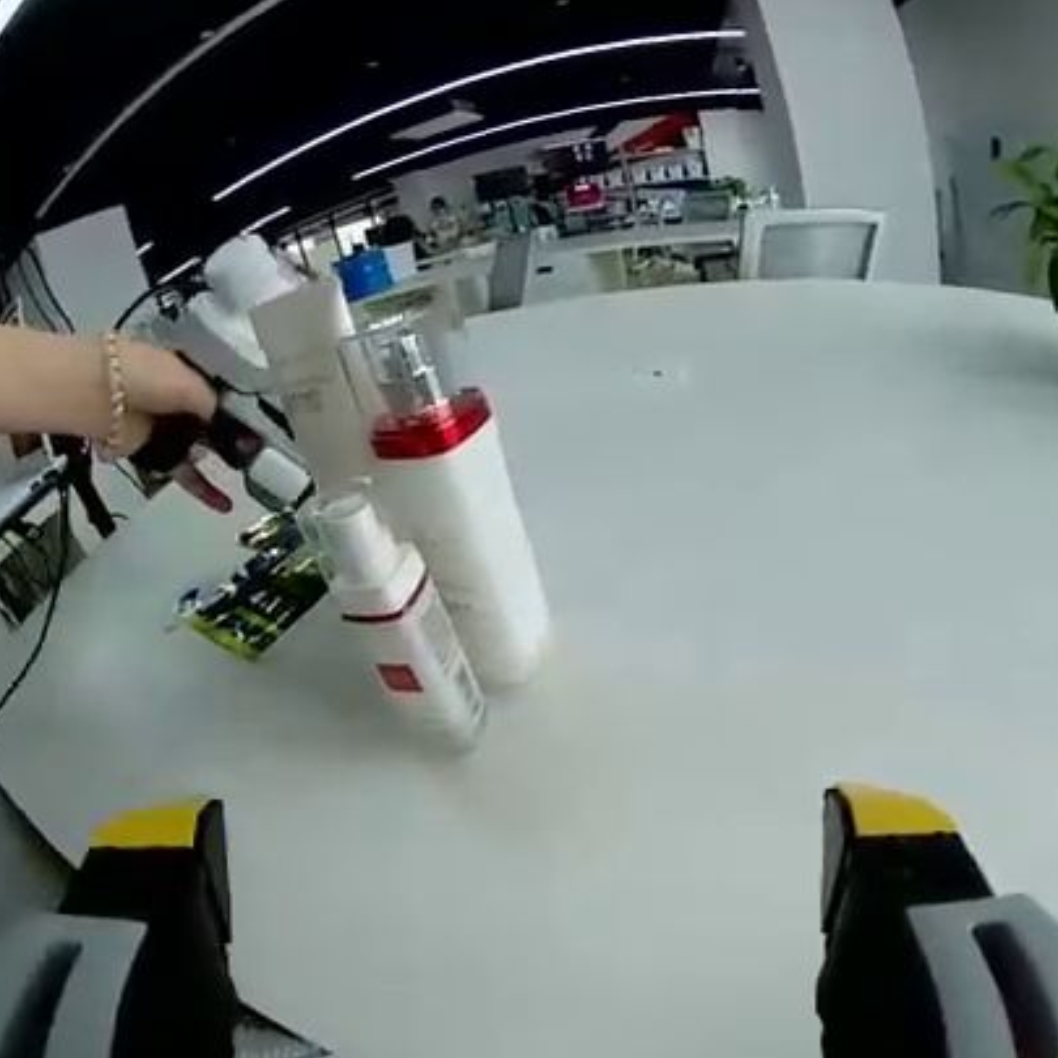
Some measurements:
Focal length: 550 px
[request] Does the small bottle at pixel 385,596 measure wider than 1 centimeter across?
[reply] yep
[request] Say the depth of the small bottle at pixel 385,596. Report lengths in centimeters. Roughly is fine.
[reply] 17 centimeters
